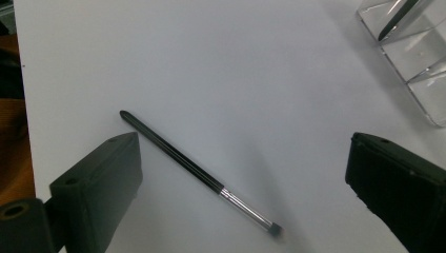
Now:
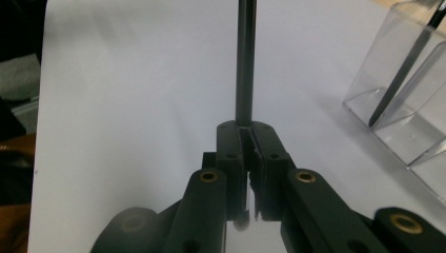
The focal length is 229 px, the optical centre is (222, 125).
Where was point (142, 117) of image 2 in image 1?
[133, 14]
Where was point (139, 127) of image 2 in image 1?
[130, 25]
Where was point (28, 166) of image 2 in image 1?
[16, 64]
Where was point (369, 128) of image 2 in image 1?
[378, 42]
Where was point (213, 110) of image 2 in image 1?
[211, 11]
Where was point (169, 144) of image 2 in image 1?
[163, 46]
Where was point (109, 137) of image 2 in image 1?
[98, 34]
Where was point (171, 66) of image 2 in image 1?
out of view
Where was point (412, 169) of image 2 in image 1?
[410, 86]
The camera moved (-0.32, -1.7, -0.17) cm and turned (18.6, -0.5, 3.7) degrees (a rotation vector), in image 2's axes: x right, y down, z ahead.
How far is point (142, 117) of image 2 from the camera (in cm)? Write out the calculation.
In image 1: (133, 14)
Lens distortion: small
Without the rotation = (133, 14) rotated by (-18.6, 0.5, -3.7) degrees = (139, 101)
Parallax in y = 101 - 117 = -16 px
Pixels from centre = 101 - 125 = -24 px
Depth = (focal length × move down - pixels from centre × move ahead) / parallax = (229 × (-1.7) - (-24) × (-0.17)) / (-16) = (-389.3 - 4.08) / (-16) = -393.38 / (-16) = 24.6 cm
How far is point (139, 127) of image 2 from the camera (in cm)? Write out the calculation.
In image 1: (130, 25)
Lens distortion: small
Without the rotation = (130, 25) rotated by (-18.6, 0.5, -3.7) degrees = (136, 111)
Parallax in y = 111 - 127 = -16 px
Pixels from centre = 111 - 125 = -14 px
Depth = (focal length × move down - pixels from centre × move ahead) / parallax = (229 × (-1.7) - (-14) × (-0.17)) / (-16) = (-389.3 - 2.38) / (-16) = -391.68 / (-16) = 24.5 cm
